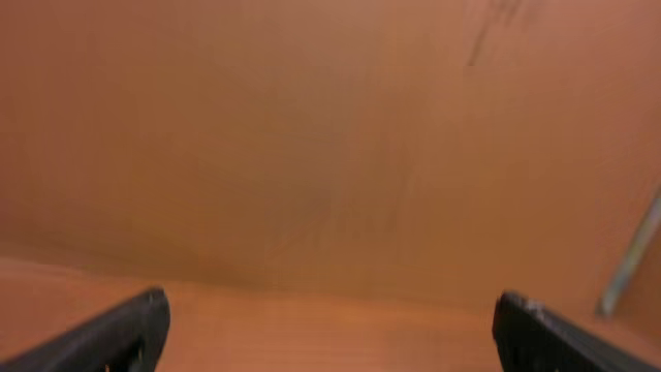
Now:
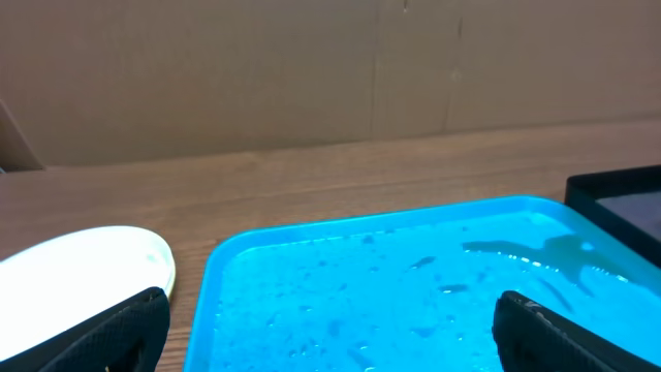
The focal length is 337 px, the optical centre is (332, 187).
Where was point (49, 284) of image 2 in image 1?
out of view
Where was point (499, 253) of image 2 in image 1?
out of view
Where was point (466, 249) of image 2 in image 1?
out of view
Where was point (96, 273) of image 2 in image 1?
out of view
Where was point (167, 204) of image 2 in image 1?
hidden
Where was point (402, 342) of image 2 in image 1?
out of view
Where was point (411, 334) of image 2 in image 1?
out of view
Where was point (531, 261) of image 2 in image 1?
out of view
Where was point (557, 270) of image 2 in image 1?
out of view
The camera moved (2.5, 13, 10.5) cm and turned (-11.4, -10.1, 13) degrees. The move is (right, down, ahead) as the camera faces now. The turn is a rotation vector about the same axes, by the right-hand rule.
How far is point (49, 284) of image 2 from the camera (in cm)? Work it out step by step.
Same point in image 1: out of view, so can't triangulate
Estimated depth: about 32.5 cm
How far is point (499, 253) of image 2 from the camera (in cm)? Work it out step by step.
Same point in image 1: out of view, so can't triangulate
Estimated depth: about 34.8 cm
